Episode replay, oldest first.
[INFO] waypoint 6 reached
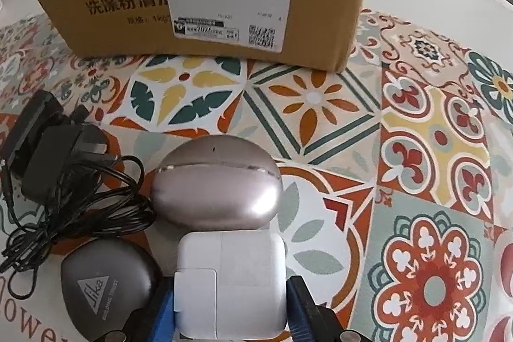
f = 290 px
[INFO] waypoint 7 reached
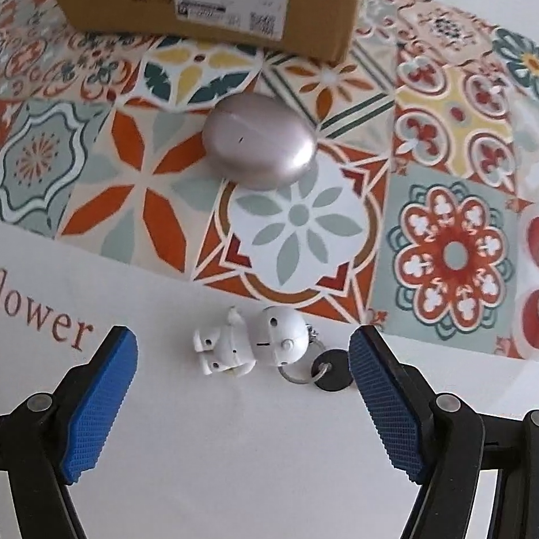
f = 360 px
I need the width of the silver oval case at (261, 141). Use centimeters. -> 5.8
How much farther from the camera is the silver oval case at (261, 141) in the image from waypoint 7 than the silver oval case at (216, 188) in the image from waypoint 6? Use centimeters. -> 4.5
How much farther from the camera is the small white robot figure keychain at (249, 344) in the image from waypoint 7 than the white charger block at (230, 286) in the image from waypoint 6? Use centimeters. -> 4.2
